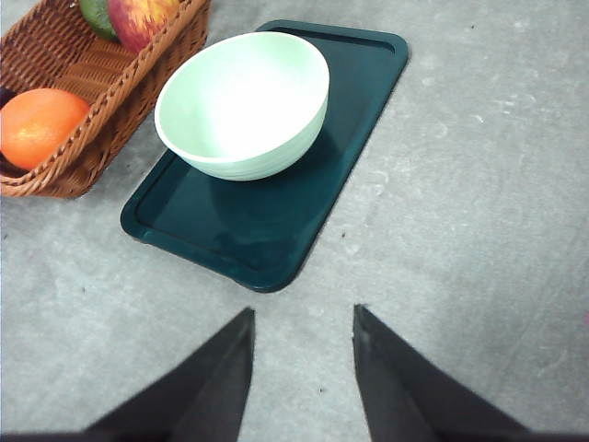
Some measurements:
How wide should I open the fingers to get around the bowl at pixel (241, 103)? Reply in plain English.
Probably around 13.2 centimeters.
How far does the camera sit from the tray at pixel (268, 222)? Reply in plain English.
31.8 centimeters, roughly.
